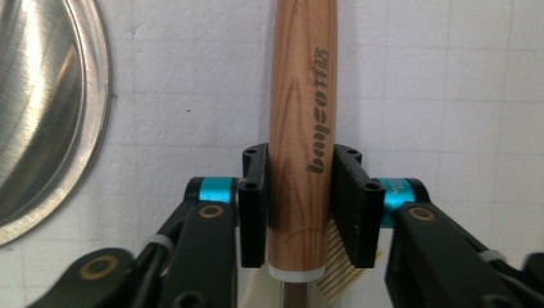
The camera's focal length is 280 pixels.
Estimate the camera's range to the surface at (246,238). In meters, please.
0.068

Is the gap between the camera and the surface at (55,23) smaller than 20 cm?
yes

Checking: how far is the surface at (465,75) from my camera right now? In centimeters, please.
10.5

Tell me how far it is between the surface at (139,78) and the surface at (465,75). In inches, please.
4.9

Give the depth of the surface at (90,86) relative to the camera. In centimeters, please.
10.1

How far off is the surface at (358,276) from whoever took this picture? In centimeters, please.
11.0

